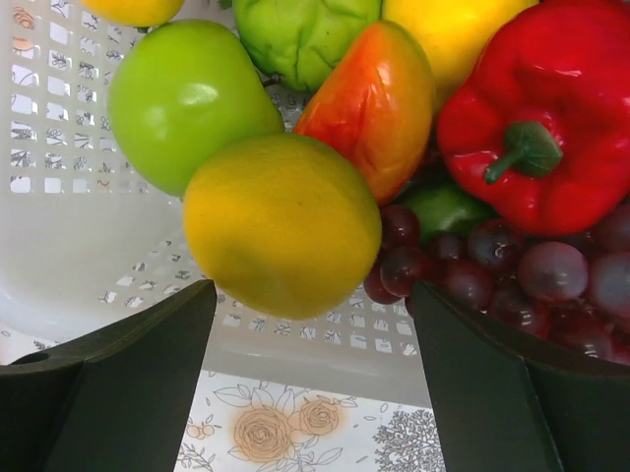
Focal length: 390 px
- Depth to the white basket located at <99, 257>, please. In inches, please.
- 7 in
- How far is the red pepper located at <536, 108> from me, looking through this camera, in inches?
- 5 in
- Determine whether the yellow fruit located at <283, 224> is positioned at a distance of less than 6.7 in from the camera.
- yes
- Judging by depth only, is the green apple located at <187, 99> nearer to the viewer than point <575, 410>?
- no
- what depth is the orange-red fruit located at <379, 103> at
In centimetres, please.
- 15 cm
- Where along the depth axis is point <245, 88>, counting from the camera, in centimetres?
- 16 cm
